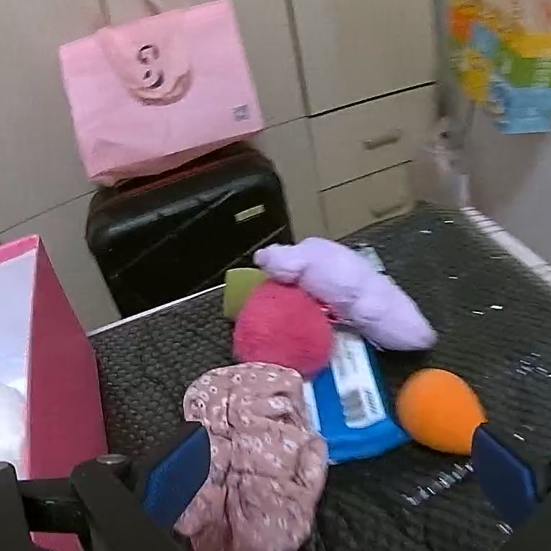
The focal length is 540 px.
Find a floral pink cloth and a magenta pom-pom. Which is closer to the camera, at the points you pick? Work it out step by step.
Floral pink cloth: pixel (257, 459), depth ~ 23.5 cm
Magenta pom-pom: pixel (282, 330), depth ~ 30.4 cm
Compare the depths: 23.5 < 30.4
Closer to the camera: floral pink cloth
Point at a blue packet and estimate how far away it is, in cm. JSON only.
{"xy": [354, 413], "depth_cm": 29.2}
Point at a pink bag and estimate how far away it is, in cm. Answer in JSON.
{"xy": [160, 92], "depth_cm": 81.7}
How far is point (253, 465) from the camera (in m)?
0.235
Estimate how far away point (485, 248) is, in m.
0.421
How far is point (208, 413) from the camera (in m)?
0.274
